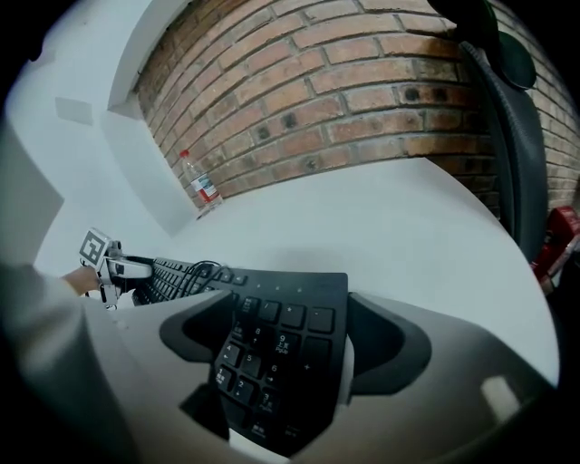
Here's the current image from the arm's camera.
Q: Which object, pixel x=275, y=188 or pixel x=359, y=208, has more distance to the camera? Tell me briefly.
A: Pixel x=275, y=188, I'd say.
Q: Which object, pixel x=352, y=137 or pixel x=234, y=129, has more distance to the camera? Tell me briefly.
A: Pixel x=234, y=129, I'd say.
Q: Which object, pixel x=318, y=266 or pixel x=182, y=130, has more distance to the camera? Tell me briefly.
A: Pixel x=182, y=130, I'd say.
Q: Pixel x=368, y=235: less than 200 millimeters from camera? Yes or no?
A: Yes.
Q: Distance between pixel x=368, y=235 and pixel x=359, y=208 please
Answer in mm. Tell me briefly.
A: About 53 millimeters, straight-line.
Q: What's the straight distance from pixel x=234, y=129 over to pixel x=182, y=130? Answer in mm. Tell me briefly.
A: roughly 237 millimeters
